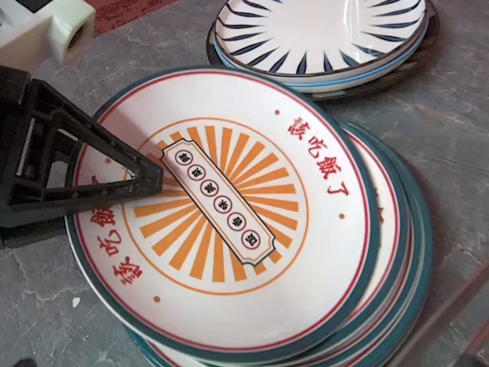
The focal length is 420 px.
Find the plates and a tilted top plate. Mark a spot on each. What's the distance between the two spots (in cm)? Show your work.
Plates: pixel (325, 28), depth ≈ 40.7 cm
Tilted top plate: pixel (228, 249), depth ≈ 23.1 cm
Gap across the image ≈ 18.6 cm
Depth gap = 40.7 − 23.1 = 17.6 cm
Total distance = √(gap across the image² + depth gap²) = √(18.6² + 17.6²) = 25.6 cm
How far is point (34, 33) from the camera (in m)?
0.232
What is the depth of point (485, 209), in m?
0.276
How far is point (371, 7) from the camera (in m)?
0.413
